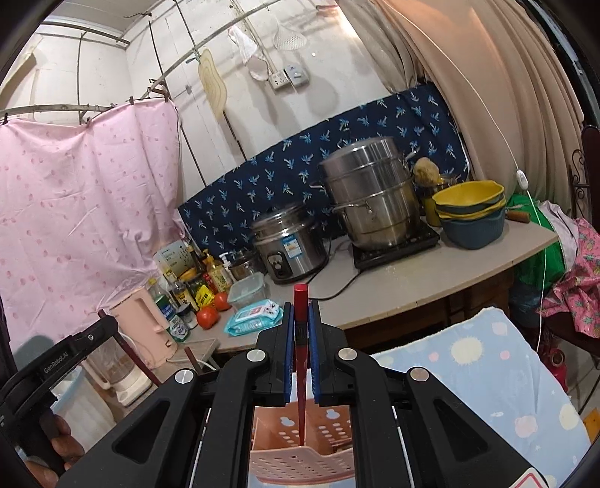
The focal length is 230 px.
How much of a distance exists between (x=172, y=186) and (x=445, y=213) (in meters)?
1.259

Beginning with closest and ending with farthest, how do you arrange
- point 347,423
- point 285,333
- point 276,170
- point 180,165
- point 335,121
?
point 285,333
point 347,423
point 335,121
point 276,170
point 180,165

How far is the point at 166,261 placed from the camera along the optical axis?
1.008m

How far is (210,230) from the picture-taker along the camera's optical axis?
119.3 centimetres

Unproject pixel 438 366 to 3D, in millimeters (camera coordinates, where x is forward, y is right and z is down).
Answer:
(311, 233, 194)

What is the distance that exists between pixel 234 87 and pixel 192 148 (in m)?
0.419

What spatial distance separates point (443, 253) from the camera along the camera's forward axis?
58.5 cm

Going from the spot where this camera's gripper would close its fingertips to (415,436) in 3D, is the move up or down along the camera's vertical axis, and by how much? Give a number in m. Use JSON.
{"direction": "down", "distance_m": 0.016}

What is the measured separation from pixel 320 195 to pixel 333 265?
34.0 centimetres

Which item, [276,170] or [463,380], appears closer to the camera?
[463,380]

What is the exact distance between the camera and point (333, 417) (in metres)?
0.228

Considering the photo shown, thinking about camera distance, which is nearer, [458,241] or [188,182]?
[458,241]

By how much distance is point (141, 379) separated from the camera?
0.484m

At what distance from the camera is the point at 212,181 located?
46.41 inches

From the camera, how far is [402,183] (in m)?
0.614

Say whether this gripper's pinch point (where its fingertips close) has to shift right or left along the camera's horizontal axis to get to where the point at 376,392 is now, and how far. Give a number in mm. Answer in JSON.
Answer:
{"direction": "right", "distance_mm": 20}

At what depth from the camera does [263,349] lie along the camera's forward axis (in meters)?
0.085

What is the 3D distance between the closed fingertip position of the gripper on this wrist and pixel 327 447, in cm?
25.8

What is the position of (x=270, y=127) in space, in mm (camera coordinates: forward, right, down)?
(1036, -155, -621)

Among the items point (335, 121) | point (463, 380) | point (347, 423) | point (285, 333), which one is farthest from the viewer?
point (335, 121)

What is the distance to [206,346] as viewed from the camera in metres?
0.612

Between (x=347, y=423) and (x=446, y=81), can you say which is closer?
(x=347, y=423)

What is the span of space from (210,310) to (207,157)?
832 millimetres

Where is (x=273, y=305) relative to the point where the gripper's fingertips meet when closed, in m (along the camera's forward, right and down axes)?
(0.553, -0.086, 0.123)

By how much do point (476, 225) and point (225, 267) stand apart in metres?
1.029

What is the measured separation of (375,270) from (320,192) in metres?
0.475

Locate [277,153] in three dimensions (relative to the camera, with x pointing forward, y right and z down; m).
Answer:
(0.966, -0.106, -0.438)
